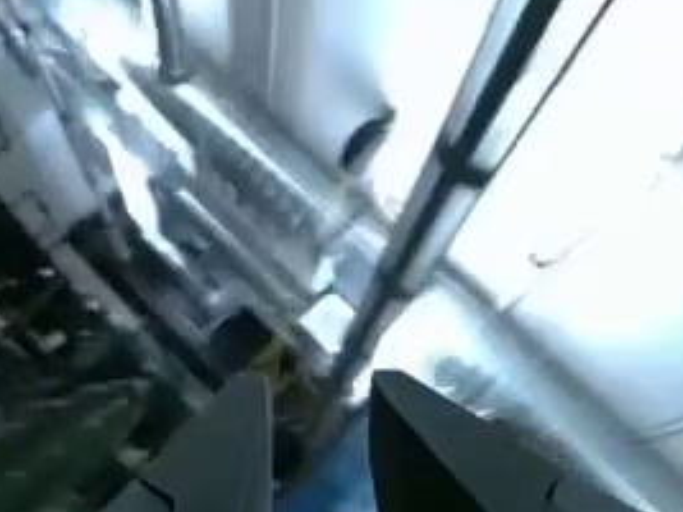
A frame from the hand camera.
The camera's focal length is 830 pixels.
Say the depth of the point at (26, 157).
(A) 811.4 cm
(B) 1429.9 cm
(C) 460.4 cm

C

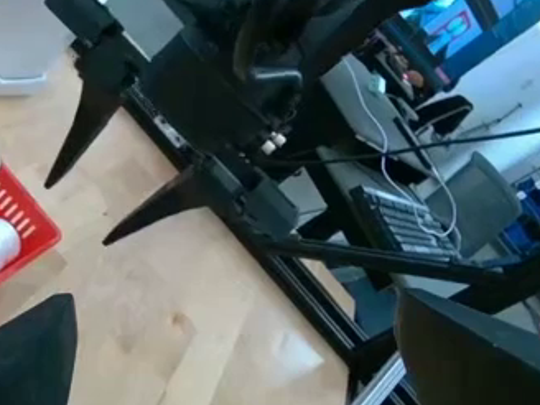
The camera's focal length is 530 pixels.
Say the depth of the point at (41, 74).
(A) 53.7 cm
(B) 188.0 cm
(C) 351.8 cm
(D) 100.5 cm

A

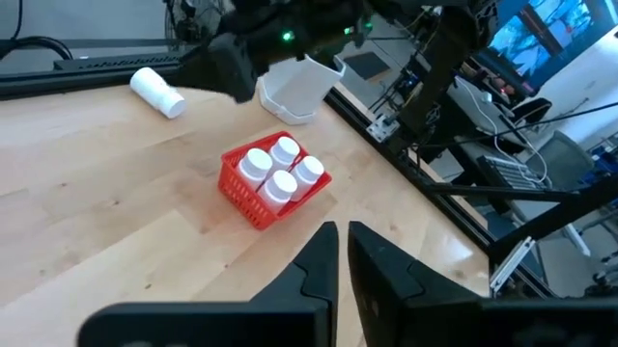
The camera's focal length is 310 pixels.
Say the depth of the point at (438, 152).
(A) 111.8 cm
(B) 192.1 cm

A

